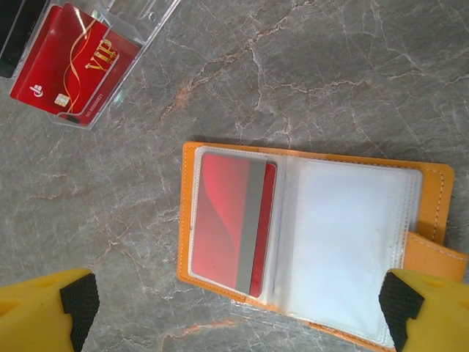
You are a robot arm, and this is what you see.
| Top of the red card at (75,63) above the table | 2.2 in |
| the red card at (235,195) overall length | 3.4 in |
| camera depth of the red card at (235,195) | 7.2 in |
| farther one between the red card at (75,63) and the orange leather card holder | the red card |
